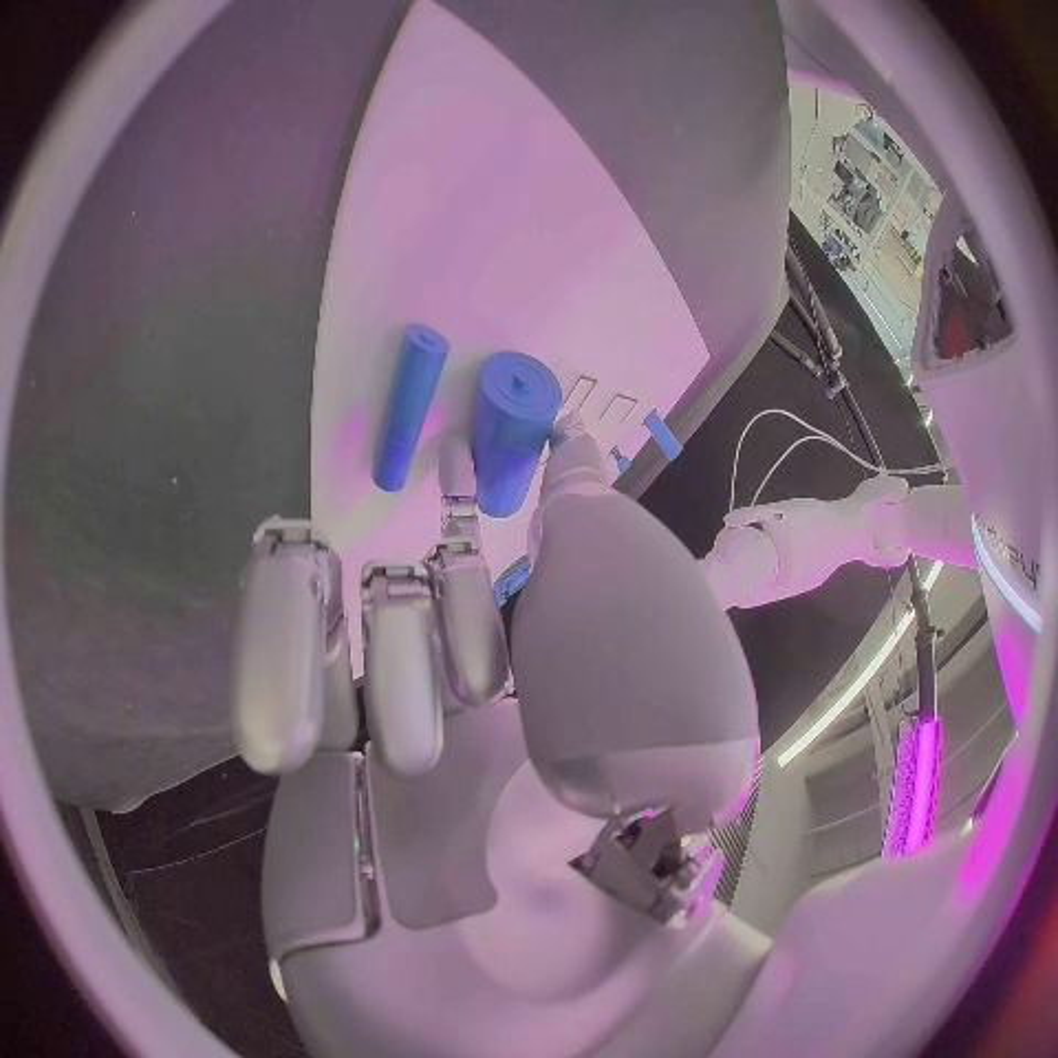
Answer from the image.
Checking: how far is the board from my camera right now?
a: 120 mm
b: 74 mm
b: 74 mm
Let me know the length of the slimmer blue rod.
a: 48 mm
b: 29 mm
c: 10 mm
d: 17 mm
a: 48 mm
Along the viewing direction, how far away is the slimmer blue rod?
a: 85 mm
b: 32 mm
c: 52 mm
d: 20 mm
a: 85 mm
